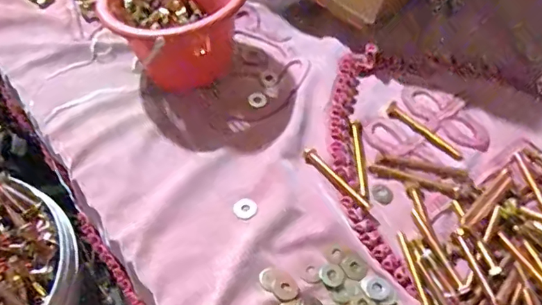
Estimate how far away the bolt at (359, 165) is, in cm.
56.8
